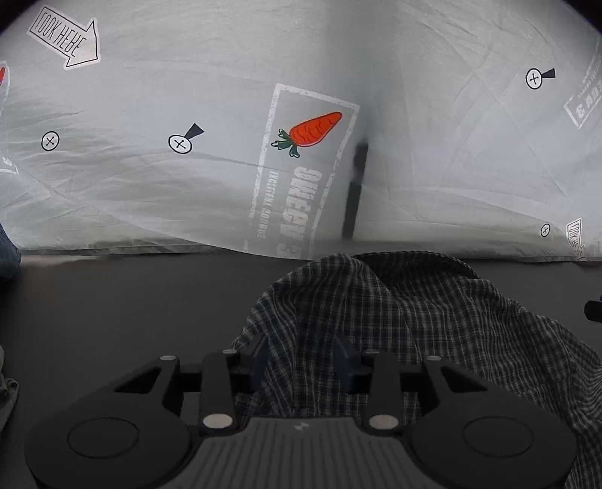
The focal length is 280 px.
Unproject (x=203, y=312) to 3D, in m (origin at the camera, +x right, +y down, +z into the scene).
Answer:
(-0.103, 0.042, 0.289)

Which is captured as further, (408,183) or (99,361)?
(408,183)

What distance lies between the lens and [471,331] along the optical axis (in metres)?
0.249

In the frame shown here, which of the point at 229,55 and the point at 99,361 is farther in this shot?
the point at 99,361

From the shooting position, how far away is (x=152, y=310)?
0.283 metres

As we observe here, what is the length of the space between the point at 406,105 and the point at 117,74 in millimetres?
295

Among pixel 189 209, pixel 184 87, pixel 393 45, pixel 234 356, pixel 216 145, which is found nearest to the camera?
pixel 234 356

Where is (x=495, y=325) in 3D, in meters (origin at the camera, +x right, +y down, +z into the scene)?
(0.221, 0.060, 0.259)

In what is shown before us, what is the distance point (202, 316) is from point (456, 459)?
27.7cm

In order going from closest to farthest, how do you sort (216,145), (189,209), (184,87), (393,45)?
(393,45) < (184,87) < (216,145) < (189,209)

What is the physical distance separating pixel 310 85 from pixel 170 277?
26.6 centimetres

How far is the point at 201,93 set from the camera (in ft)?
0.724

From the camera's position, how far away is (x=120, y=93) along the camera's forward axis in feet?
0.676

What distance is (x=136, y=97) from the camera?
0.213 meters

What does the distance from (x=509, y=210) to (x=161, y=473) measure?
0.457 m

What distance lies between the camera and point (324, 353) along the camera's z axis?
0.730 ft

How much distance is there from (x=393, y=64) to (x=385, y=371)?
25.4cm

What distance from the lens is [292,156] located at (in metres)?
0.276

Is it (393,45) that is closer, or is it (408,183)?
(393,45)

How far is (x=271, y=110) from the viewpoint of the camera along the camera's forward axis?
0.237 metres

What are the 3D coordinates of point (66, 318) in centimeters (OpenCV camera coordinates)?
(-28.9, 5.7, 25.7)

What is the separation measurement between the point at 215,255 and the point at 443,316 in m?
0.282

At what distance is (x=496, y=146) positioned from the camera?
244 mm
